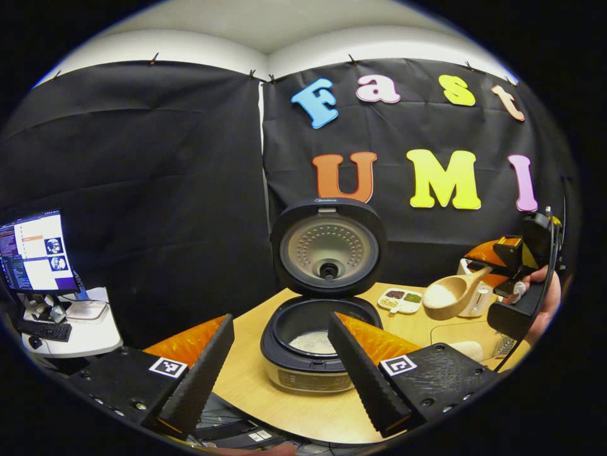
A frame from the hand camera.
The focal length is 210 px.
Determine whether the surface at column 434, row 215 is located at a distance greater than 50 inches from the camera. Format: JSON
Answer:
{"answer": false}
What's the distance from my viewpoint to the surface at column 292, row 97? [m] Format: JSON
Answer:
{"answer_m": 0.960}
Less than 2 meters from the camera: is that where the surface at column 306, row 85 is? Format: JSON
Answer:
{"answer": true}
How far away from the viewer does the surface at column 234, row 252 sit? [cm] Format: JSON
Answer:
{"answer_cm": 95.3}
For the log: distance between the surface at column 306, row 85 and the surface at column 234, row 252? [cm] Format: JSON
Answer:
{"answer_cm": 117.4}
